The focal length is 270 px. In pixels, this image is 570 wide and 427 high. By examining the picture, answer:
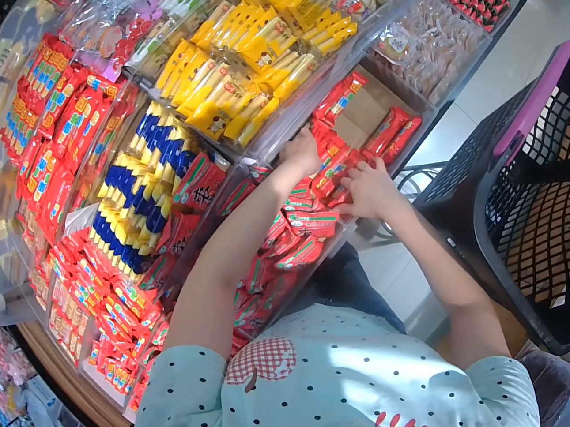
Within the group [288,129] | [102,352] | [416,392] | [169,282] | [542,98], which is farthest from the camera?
[102,352]

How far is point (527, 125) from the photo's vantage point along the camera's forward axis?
9.32 inches

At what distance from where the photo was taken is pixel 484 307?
10.90 inches

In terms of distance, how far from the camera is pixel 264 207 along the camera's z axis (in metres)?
0.368

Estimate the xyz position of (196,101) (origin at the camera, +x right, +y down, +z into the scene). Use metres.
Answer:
(-0.131, -0.156, 0.350)

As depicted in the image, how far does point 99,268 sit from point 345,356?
600 mm

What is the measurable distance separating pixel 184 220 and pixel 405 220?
0.332 m

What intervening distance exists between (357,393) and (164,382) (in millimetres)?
168

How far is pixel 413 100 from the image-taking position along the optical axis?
1.631ft

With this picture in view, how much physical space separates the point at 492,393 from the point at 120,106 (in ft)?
1.954

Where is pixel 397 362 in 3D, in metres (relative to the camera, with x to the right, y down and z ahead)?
(0.099, 0.139, 0.210)

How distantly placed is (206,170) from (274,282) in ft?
0.777

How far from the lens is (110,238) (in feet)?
1.413

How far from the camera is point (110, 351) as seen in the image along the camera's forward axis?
66.5 centimetres

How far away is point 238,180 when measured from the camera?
499 millimetres

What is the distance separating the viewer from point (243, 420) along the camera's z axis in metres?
0.164

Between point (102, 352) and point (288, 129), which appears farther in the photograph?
point (102, 352)

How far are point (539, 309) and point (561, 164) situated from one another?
0.494 meters

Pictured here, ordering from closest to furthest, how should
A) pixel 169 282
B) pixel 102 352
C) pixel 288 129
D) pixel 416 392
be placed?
pixel 416 392
pixel 169 282
pixel 288 129
pixel 102 352

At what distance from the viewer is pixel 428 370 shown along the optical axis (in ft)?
0.650

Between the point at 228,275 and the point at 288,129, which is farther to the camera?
the point at 288,129

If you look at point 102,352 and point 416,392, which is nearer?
point 416,392

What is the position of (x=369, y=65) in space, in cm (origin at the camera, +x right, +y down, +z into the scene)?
(16.9, -32.7, 51.1)
